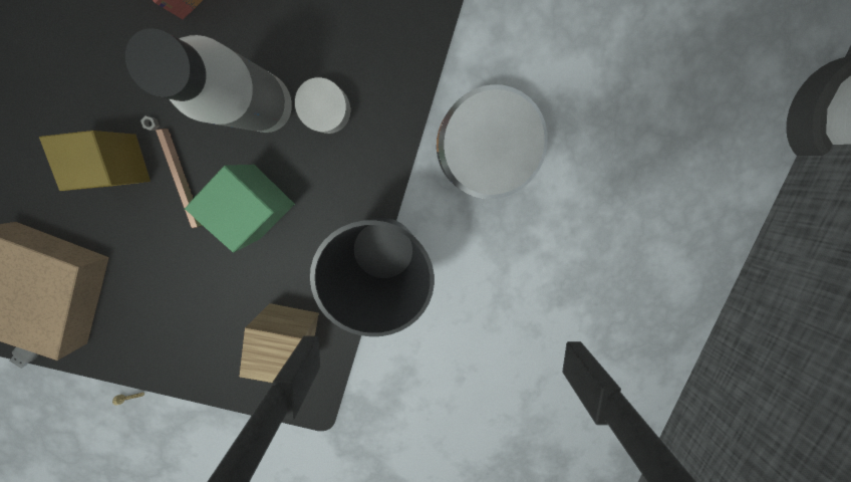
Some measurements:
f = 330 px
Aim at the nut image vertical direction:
up
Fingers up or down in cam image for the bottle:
up
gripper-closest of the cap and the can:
the can
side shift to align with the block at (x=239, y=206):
left 14.4 cm
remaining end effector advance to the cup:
15.4 cm
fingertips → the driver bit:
26.9 cm
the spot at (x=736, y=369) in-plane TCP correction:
right 28.2 cm / down 10.5 cm
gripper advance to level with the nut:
15.4 cm
